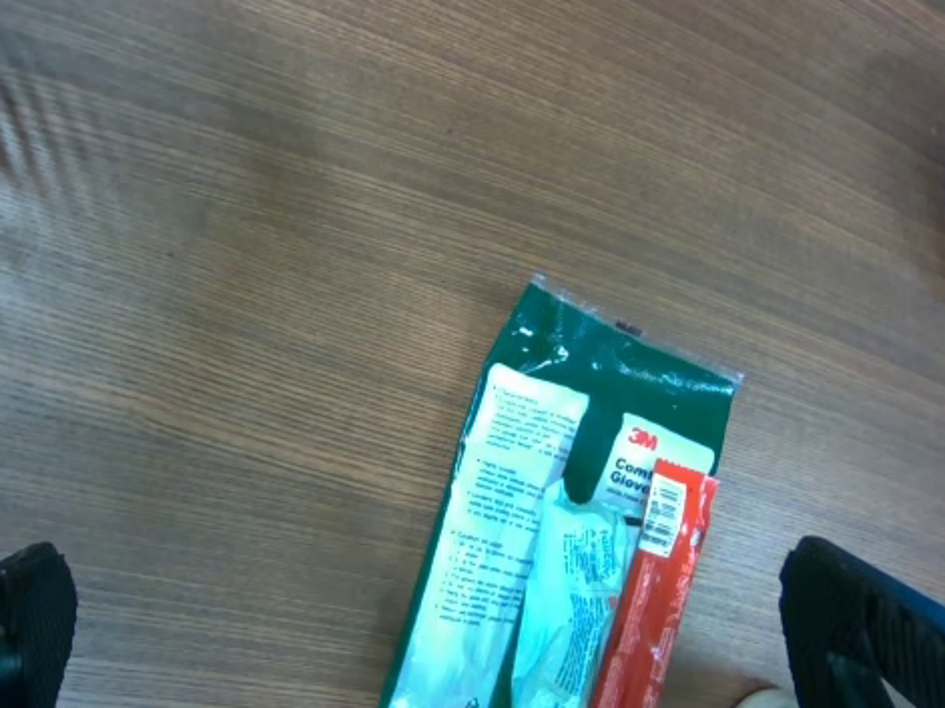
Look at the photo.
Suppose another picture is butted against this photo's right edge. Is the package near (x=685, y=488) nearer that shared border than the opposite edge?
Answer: yes
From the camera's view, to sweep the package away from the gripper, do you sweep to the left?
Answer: no
